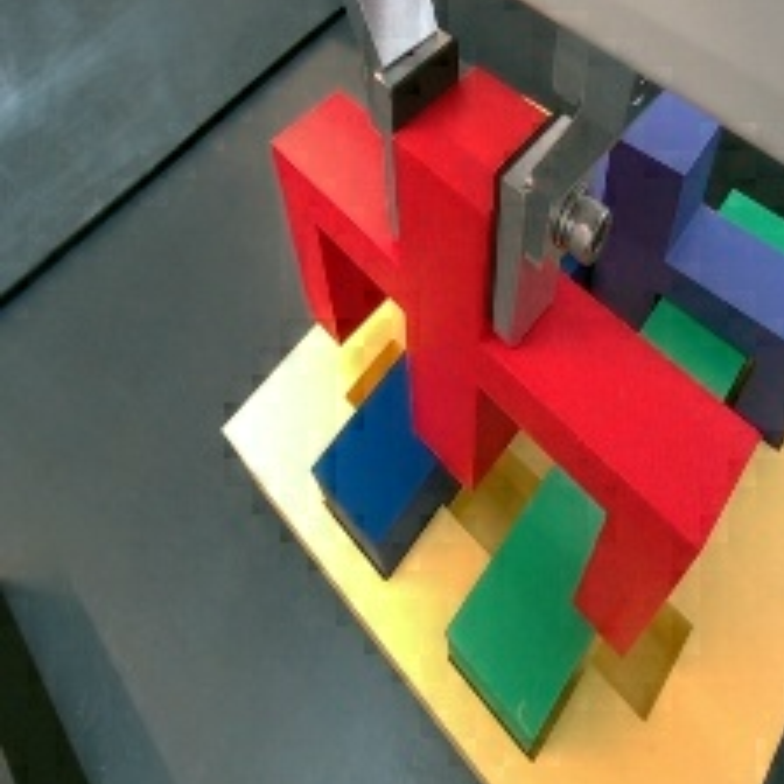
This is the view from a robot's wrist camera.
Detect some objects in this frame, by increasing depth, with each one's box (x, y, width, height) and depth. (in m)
green block: [448, 469, 158, 283], 0.179 m
purple block: [592, 91, 129, 238], 0.199 m
blue block: [312, 360, 146, 218], 0.208 m
green block: [640, 301, 106, 98], 0.217 m

